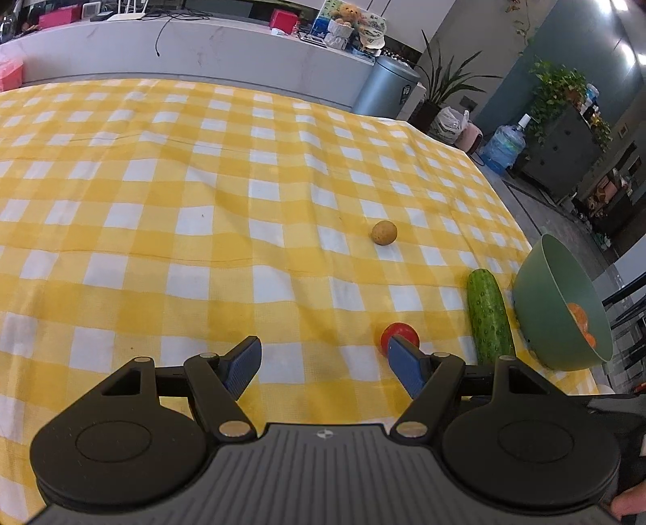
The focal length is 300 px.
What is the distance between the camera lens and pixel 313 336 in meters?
0.20

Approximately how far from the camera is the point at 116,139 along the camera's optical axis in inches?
9.54

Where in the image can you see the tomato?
[399, 330]

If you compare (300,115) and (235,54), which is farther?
(235,54)

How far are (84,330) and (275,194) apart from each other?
203 millimetres

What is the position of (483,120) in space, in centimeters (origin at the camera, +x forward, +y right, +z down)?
(202.3, 132.1, -123.3)

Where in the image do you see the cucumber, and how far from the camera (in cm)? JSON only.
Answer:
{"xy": [489, 317], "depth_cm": 25.2}

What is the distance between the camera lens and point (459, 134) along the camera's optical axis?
183.0cm

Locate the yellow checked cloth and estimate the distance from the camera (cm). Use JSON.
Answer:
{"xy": [162, 194], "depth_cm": 22.5}

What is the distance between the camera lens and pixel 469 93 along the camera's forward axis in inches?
72.51

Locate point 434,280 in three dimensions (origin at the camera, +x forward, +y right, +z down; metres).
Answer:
(0.294, 0.112, 0.011)

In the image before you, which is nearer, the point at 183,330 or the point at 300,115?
the point at 183,330

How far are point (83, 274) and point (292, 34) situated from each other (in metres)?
1.64

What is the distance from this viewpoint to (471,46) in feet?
4.84

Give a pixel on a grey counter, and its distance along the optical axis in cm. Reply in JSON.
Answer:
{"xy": [182, 45], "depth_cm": 103.4}

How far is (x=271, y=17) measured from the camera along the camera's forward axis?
121.2 cm

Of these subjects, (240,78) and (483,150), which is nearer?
(240,78)

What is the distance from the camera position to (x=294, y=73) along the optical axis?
1.33 meters

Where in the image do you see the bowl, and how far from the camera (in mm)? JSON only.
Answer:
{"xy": [541, 307], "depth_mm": 268}

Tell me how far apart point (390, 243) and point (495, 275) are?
0.565 feet

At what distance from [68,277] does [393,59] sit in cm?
167.7

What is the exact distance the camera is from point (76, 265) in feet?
0.53

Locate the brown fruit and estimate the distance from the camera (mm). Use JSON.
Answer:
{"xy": [384, 232], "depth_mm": 286}
